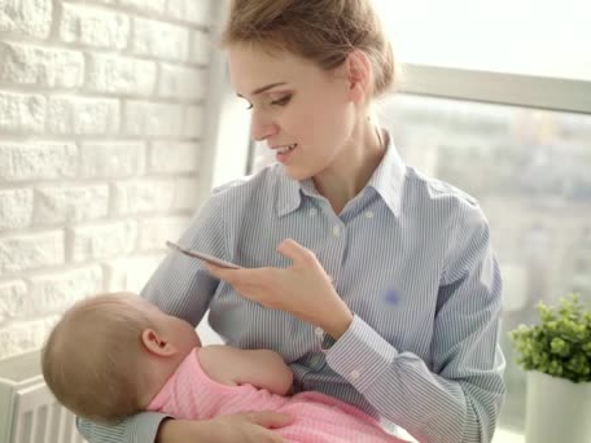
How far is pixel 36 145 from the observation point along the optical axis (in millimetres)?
2087

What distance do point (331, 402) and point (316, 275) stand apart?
26cm

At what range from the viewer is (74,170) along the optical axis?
223cm

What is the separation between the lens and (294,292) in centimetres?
160

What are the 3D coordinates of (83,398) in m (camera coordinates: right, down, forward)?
(-0.38, 0.32, 1.63)

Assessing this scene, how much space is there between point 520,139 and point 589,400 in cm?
81

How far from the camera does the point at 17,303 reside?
6.95 feet

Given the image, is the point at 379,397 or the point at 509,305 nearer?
the point at 379,397

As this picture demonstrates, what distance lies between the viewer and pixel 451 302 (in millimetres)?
1765

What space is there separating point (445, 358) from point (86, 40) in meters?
1.14

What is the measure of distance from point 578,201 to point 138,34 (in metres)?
1.32

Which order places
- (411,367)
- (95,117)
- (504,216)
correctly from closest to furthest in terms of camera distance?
(411,367) < (95,117) < (504,216)

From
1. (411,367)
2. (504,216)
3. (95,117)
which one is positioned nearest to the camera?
(411,367)

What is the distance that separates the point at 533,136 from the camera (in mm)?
2670

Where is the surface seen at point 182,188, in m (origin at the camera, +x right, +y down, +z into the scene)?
(-0.34, -0.10, 2.75)

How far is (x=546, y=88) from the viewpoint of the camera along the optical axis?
2.59m

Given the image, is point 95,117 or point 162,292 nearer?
point 162,292

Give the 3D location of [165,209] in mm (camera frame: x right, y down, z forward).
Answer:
(-383, -36, 2683)

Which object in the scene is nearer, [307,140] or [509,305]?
[307,140]

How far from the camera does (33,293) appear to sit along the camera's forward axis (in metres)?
2.16

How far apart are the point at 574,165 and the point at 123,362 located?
1.55 meters

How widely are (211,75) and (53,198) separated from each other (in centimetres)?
81

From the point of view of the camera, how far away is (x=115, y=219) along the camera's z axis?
245 cm
